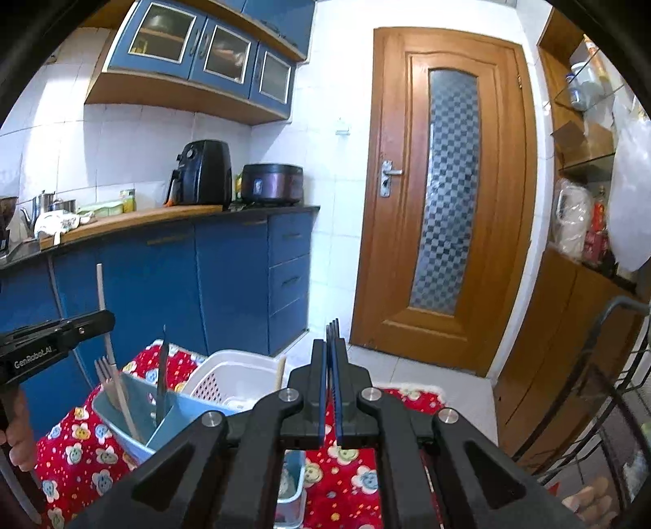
Compute the depth of pixel (458, 187) in camera coordinates. Round it.
=> 100 cm
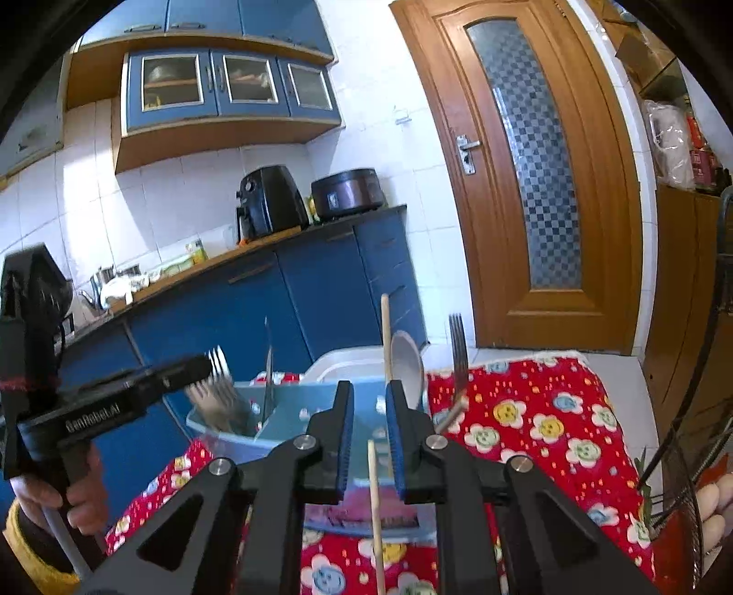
Compute the depth of pixel (523, 113) in camera coordinates. Round it.
=> 79 cm
